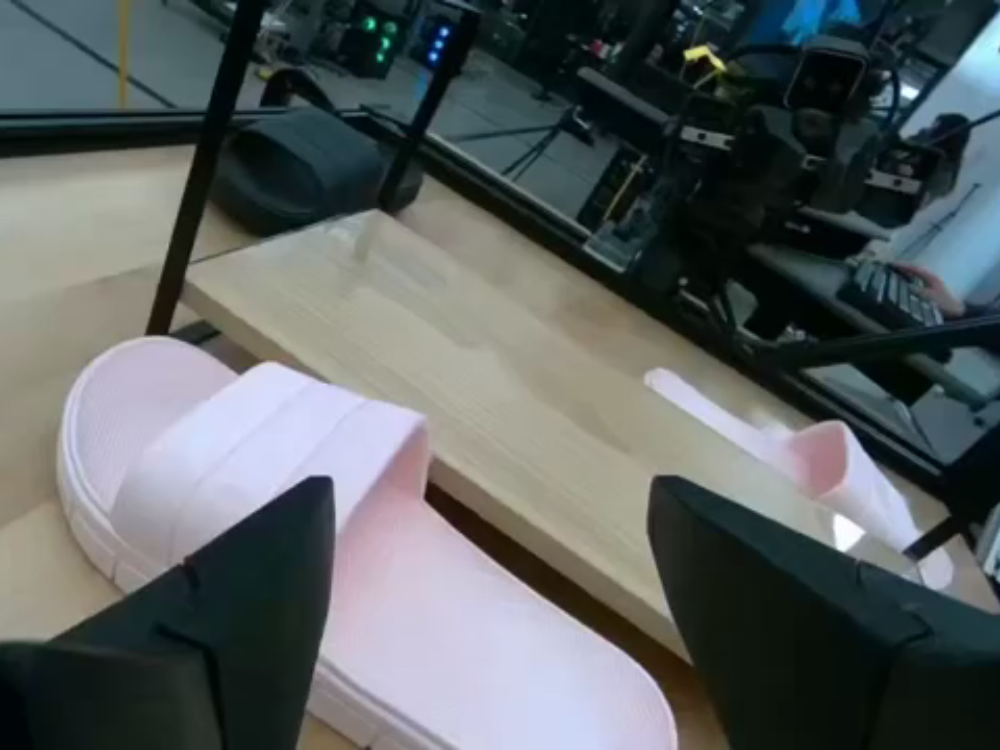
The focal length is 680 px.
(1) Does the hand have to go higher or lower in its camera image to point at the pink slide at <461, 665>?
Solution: Down from the camera's view.
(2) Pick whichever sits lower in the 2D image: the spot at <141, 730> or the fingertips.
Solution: In the 2D image, the spot at <141, 730> appears lower than the fingertips.
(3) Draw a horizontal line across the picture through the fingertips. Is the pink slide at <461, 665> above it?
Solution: No.
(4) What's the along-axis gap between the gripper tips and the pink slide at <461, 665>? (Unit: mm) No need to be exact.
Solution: 80 millimetres more.
